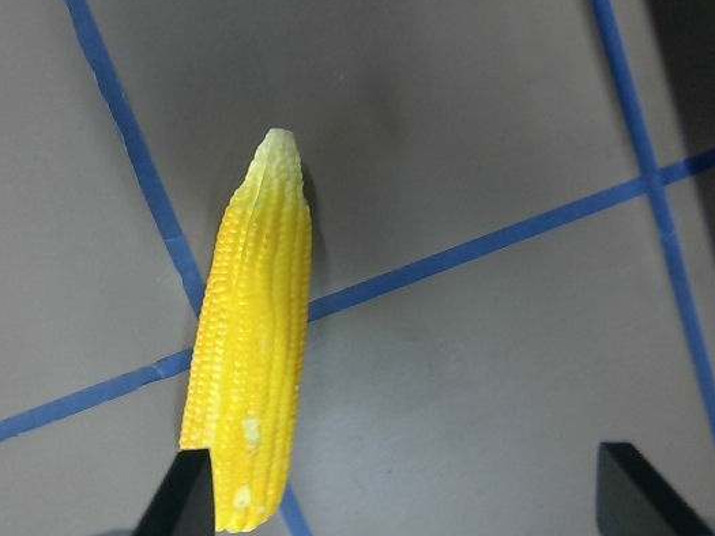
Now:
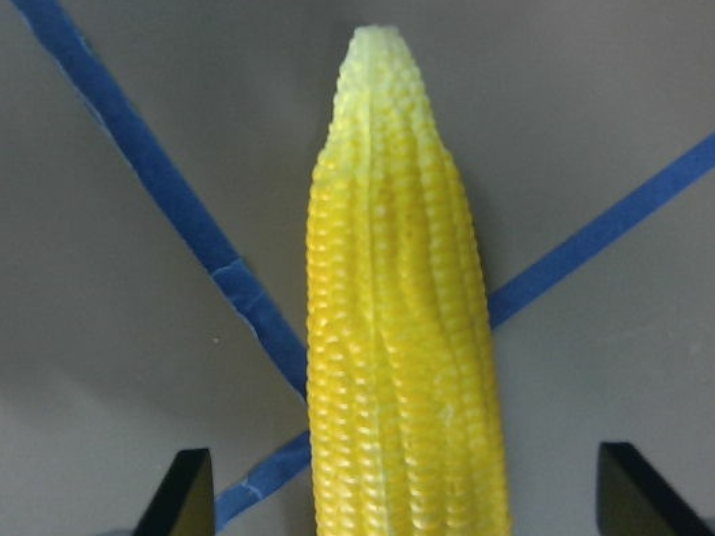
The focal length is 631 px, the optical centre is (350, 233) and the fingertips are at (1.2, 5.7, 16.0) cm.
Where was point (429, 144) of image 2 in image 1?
[292, 201]
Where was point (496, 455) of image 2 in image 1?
[289, 377]
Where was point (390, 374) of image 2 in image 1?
[237, 316]
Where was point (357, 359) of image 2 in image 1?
[223, 304]
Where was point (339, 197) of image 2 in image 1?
[236, 217]
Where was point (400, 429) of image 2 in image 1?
[236, 346]
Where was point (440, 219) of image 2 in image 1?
[285, 242]
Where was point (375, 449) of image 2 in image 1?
[221, 353]
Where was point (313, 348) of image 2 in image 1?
[205, 294]
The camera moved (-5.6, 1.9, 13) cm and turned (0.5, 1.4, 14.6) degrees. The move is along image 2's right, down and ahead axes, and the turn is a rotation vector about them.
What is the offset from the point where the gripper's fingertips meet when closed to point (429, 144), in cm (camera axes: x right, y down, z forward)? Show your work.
In image 1: (292, 201)
Lens distortion: small
Without the rotation = (292, 201) rotated by (-0.5, -1.4, -14.6) degrees = (271, 224)
Disparity in x = 271 - 429 = -158 px
Pixels from centre = 271 - 350 = -79 px
Depth = (focal length * move right - pixels from centre * move ahead) / disparity = (631 * (-5.6) - (-79) * 13) / (-158) = (-3533.6 - (-1027)) / (-158) = -2506.6 / (-158) = 15.9 cm
Right of the camera = (x - centre x) * depth / focal length = (429 - 350) * 15.9 / 631 = 2.0 cm
Down from the camera = (y - centre y) * depth / focal length = (144 - 233) * 15.9 / 631 = -2.2 cm
Offset = (right, down, depth) - fingertips = (2.0, -2.2, 15.9) - (1.2, 5.7, 16.0) = (0.8, -7.9, -0.1) cm
Between the fingers? no
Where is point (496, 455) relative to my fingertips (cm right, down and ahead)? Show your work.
In image 1: (289, 377)
Lens distortion: small
Without the rotation = (289, 377) rotated by (-0.5, -1.4, -14.6) degrees = (313, 396)
Disparity in x = 313 - 496 = -183 px
Pixels from centre = 313 - 350 = -37 px
Depth = (focal length * move right - pixels from centre * move ahead) / disparity = (631 * (-5.6) - (-37) * 13) / (-183) = (-3533.6 - (-481)) / (-183) = -3052.6 / (-183) = 16.7 cm
Right of the camera = (x - centre x) * depth / focal length = (496 - 350) * 16.7 / 631 = 3.9 cm
Down from the camera = (y - centre y) * depth / focal length = (455 - 233) * 16.7 / 631 = 5.9 cm
Offset = (right, down, depth) - fingertips = (3.9, 5.9, 16.7) - (1.2, 5.7, 16.0) = (2.7, 0.2, 0.7) cm
Between the fingers? maybe
